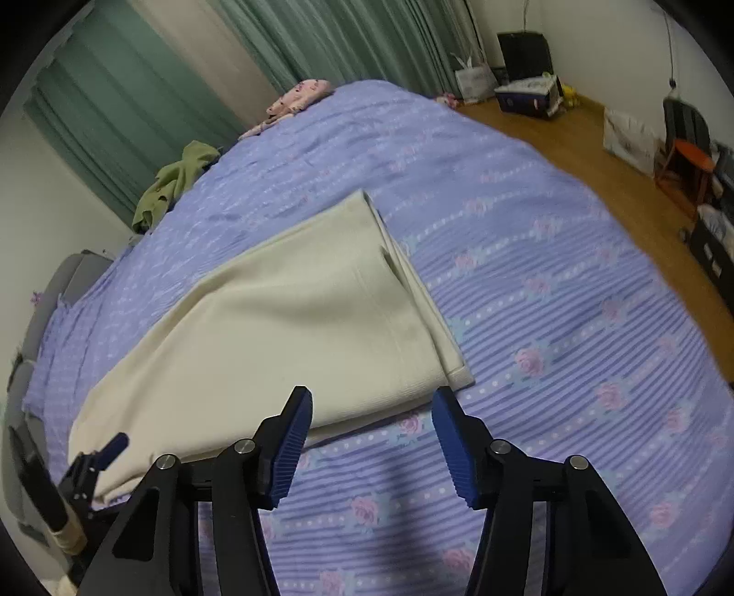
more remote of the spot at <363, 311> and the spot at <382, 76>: spot at <382, 76>
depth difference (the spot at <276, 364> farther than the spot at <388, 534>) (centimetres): 9.7
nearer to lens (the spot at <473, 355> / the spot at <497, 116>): spot at <473, 355>
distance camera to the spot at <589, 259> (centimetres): 18.2
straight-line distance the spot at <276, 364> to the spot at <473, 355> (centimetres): 16.0
